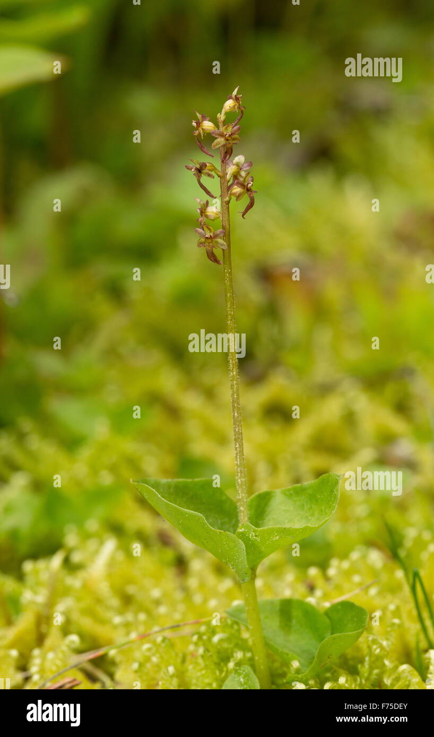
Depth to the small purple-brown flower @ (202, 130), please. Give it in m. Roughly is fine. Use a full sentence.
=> The small purple-brown flower @ (202, 130) sits 0.15 m from the camera.
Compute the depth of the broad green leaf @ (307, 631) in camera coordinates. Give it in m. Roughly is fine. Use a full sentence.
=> From where the picture was taken, the broad green leaf @ (307, 631) is about 0.17 m away.
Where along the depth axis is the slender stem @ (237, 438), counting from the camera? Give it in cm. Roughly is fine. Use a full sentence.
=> The distance between the lens and the slender stem @ (237, 438) is 16 cm.
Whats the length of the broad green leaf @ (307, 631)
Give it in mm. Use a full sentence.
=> Along its longest axis, the broad green leaf @ (307, 631) measures 21 mm.
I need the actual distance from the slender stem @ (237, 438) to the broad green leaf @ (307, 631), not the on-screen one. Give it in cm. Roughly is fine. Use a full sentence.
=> As the crow flies, the slender stem @ (237, 438) to the broad green leaf @ (307, 631) is 3 cm.
